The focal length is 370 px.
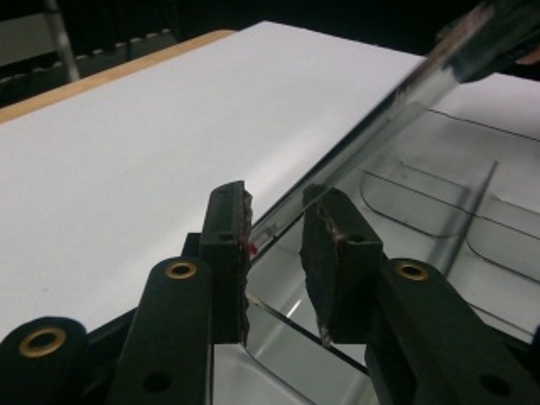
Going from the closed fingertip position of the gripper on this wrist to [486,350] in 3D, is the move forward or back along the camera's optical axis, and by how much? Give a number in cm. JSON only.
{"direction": "back", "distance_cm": 6.2}

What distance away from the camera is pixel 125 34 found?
1914 mm

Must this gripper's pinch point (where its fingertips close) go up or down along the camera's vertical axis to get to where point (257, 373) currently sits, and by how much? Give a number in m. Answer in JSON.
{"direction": "down", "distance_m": 0.064}

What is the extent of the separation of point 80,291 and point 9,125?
207mm

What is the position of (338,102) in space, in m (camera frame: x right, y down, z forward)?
(0.062, -0.093, 0.344)

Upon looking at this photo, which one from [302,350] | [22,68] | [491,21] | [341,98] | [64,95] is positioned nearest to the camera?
[302,350]

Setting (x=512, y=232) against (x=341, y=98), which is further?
(x=341, y=98)

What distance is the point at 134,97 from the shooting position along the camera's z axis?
343 mm

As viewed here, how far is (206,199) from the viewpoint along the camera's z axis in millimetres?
234

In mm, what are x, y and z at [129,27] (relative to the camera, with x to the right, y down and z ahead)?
(-754, -933, 1893)

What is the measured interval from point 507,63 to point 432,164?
0.083m

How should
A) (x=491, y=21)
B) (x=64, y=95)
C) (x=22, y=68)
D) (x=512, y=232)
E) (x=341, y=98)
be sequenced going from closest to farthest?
(x=491, y=21)
(x=512, y=232)
(x=341, y=98)
(x=64, y=95)
(x=22, y=68)

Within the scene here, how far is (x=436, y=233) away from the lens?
0.218 m

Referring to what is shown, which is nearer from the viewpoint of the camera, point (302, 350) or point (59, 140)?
point (302, 350)

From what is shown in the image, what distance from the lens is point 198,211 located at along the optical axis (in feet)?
0.740

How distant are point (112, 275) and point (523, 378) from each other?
0.180 meters

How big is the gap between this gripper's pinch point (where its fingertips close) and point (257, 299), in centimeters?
7.4

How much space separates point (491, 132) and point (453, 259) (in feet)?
0.528

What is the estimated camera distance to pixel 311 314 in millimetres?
173

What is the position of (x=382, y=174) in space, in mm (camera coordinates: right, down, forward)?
(77, -19, 261)

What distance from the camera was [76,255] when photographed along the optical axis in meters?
0.194

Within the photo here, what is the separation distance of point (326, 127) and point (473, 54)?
122 millimetres

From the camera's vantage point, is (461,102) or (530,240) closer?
(530,240)

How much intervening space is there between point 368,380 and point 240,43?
0.424 metres

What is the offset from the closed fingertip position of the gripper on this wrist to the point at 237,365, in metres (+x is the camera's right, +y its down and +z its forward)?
(-0.015, 0.062, 0.041)

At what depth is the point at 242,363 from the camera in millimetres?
155

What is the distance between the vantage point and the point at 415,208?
23.5cm
